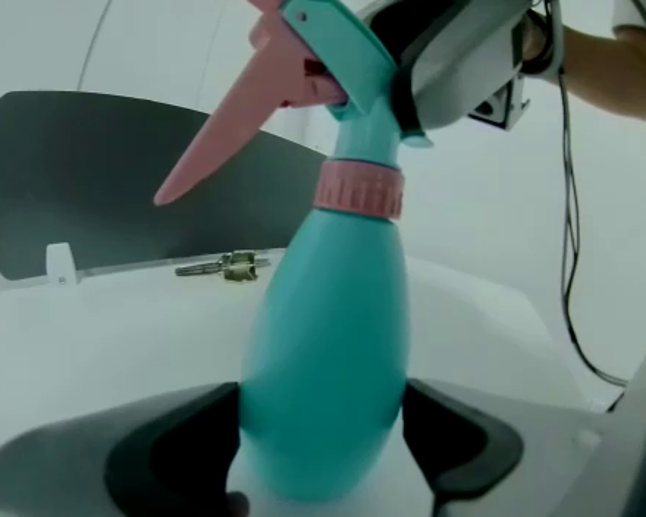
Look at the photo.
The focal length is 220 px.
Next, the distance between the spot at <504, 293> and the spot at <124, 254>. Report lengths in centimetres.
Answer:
About 83.5 centimetres
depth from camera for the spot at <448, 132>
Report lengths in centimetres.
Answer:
About 64.8 centimetres
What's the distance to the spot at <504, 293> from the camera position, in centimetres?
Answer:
About 51.3 centimetres
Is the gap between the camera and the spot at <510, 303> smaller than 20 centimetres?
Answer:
Nope
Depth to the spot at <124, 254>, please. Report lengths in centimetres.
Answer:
About 25.4 centimetres
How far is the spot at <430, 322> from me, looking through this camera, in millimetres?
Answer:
About 293 millimetres
